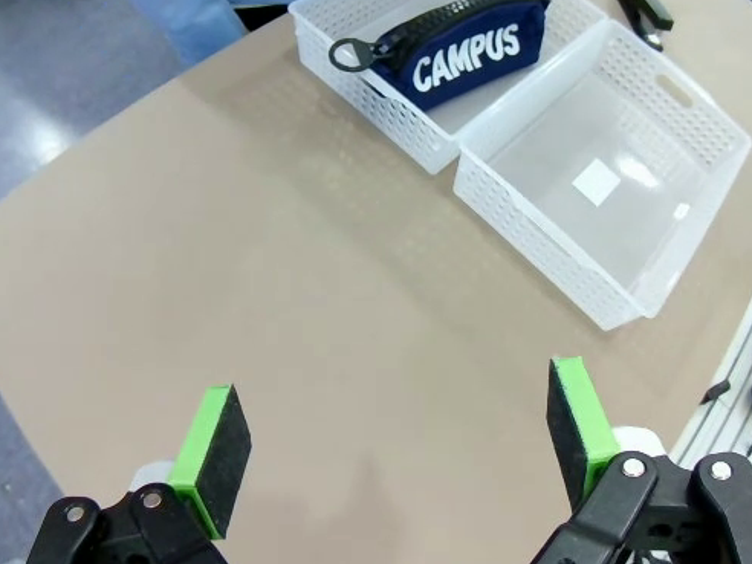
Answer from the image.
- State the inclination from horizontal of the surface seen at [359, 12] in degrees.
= 76
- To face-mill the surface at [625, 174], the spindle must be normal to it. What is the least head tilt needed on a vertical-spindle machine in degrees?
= 0
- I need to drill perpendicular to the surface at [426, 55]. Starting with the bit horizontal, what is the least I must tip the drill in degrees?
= 7
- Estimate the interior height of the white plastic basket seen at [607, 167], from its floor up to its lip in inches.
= 2.8
